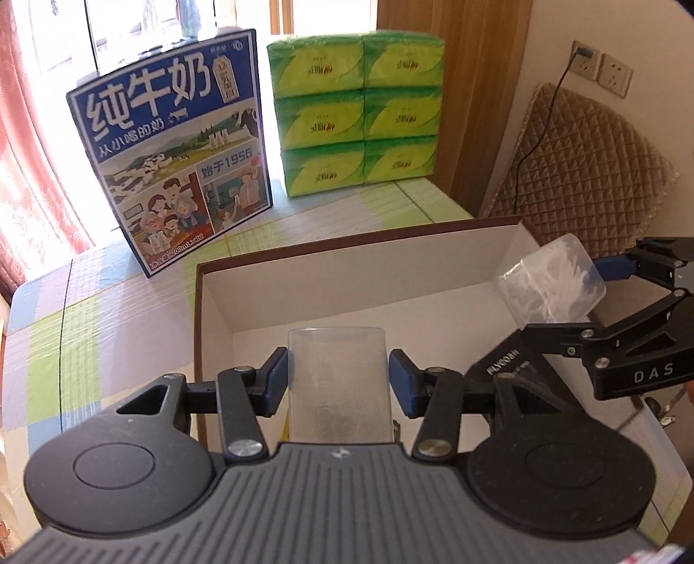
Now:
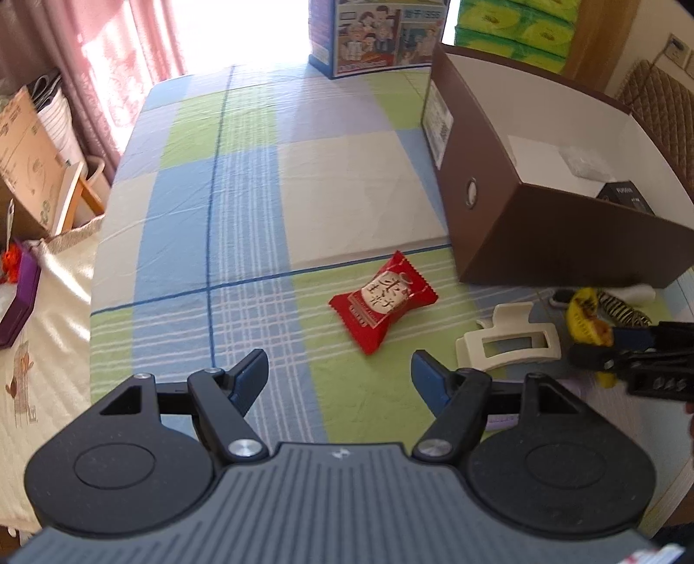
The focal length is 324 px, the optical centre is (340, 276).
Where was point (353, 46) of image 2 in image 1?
[155, 238]
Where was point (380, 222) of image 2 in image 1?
hidden
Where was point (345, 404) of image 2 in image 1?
out of view
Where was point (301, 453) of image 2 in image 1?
on the gripper
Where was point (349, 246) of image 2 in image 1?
hidden
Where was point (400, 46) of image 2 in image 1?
[212, 211]
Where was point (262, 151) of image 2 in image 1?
[91, 408]
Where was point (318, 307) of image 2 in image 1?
out of view
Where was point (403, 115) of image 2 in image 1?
hidden
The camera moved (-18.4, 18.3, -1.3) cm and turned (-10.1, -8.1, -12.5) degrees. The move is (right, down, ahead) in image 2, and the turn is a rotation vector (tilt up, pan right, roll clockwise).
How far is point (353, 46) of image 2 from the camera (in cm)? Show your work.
Match in image 1: (155, 238)
Lens distortion: too large to triangulate
Estimated depth ≈ 39.4 cm
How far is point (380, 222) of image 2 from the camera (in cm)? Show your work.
Match in image 1: hidden, so can't triangulate
Estimated depth ≈ 29.6 cm
